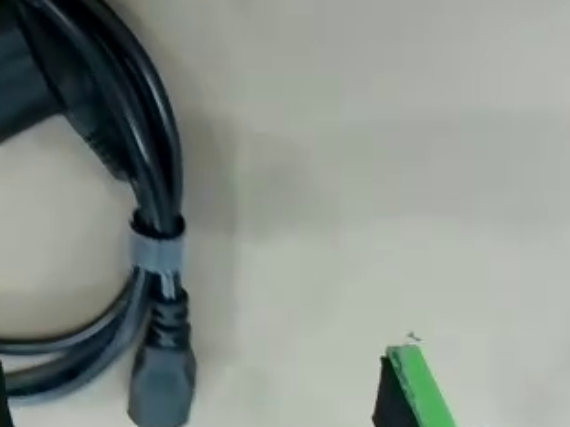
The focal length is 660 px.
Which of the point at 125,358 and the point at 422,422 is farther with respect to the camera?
the point at 125,358

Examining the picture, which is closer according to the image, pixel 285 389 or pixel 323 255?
pixel 323 255

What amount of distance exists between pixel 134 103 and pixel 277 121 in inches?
1.80

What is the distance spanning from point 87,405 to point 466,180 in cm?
15.9

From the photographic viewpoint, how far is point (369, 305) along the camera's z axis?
22.6cm

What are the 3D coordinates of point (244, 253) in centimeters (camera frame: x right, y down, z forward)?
(-1.3, 1.3, 21.5)

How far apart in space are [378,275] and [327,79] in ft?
0.225

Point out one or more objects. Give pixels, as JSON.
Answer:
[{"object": "plug-ended cable coil", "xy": [6, 85]}]

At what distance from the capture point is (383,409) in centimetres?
13.6

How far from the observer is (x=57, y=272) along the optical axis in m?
0.212

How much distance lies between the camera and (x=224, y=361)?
231 mm

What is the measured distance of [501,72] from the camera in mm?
197

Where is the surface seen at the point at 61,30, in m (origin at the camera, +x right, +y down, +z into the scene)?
(-0.058, -0.048, 0.162)

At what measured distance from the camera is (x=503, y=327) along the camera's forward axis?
0.235 m

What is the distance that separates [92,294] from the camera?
21.7 cm

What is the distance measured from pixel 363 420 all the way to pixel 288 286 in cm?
6.8

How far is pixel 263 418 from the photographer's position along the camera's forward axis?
24.3 centimetres

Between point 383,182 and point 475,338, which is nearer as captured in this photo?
point 383,182
